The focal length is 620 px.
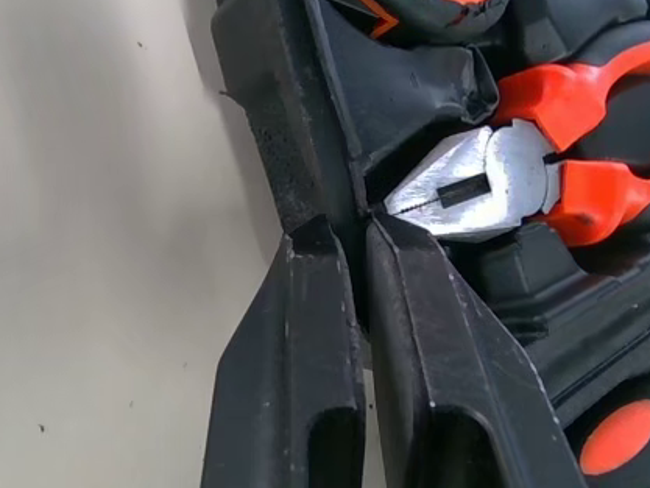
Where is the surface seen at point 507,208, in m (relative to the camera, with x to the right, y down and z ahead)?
(0.033, -0.007, 0.113)

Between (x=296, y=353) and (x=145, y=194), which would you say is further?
(x=145, y=194)

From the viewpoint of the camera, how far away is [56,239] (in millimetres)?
99

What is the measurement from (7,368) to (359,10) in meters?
0.08

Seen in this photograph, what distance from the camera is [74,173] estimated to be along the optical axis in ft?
0.33

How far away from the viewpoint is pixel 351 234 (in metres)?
0.10

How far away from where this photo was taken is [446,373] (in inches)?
2.52

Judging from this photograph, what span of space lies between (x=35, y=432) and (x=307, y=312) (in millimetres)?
54

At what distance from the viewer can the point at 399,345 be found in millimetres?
68

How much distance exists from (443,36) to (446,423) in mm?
73

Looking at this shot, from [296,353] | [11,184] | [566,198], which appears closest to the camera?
[296,353]

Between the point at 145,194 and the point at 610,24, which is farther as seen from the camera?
the point at 610,24

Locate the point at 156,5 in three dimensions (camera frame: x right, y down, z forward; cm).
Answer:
(-3.2, -4.5, 11.1)

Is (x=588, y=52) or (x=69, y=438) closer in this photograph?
(x=69, y=438)

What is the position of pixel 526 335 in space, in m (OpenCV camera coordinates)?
(0.035, 0.016, 0.111)

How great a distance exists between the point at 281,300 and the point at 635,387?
0.10 metres

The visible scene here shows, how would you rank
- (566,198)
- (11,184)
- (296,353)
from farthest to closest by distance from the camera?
1. (566,198)
2. (11,184)
3. (296,353)

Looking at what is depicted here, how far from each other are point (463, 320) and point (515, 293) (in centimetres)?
4.5

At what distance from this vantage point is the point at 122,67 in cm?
10.7

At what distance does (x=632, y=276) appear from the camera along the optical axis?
0.13 metres

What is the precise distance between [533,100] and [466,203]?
0.03 meters

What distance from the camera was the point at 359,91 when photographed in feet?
0.33

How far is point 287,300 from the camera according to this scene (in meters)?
0.07
